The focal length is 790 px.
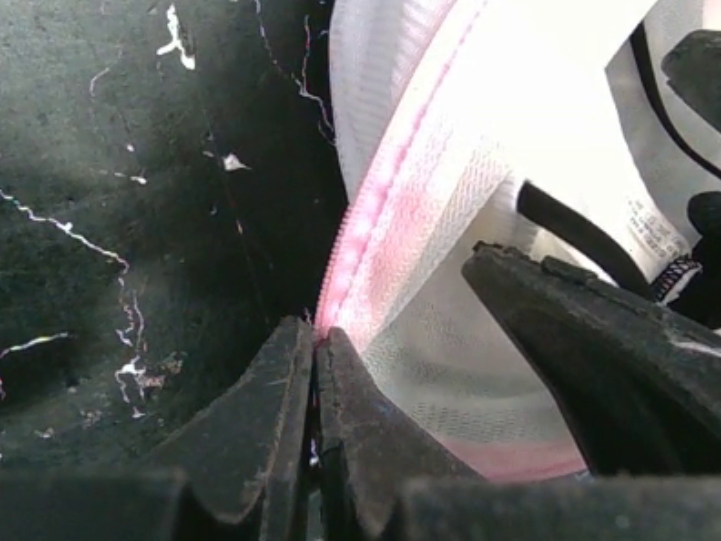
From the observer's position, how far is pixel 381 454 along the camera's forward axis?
0.279ft

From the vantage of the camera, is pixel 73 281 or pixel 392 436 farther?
pixel 73 281

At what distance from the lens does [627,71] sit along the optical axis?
0.709ft

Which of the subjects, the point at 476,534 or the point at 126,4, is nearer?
the point at 476,534

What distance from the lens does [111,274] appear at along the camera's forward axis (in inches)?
7.77

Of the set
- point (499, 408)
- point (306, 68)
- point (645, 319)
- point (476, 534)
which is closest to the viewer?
point (476, 534)

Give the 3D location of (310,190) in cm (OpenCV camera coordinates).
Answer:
(-1.4, -2.3, 22.3)

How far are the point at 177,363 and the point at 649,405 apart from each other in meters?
0.130

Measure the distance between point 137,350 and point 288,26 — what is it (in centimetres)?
9.5

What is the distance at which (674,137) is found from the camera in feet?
0.720

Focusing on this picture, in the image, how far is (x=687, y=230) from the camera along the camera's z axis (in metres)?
0.219

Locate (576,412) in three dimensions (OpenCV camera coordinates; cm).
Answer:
(3.8, 2.5, 14.3)

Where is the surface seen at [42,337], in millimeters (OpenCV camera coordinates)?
(-79, 17, 191)

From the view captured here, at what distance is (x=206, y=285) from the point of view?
0.212m

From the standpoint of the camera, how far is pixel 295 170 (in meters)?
0.218

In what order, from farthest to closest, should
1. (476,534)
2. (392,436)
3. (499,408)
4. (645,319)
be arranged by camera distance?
(499,408) > (645,319) > (392,436) > (476,534)

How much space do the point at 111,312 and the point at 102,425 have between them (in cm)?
3.1

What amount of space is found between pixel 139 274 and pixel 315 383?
0.092 meters

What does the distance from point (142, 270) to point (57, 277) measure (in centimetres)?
2.2

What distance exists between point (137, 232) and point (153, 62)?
43 mm

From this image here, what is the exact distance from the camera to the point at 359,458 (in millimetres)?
83

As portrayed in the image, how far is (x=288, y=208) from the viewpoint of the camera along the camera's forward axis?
22.0 cm

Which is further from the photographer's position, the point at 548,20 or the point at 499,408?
the point at 499,408
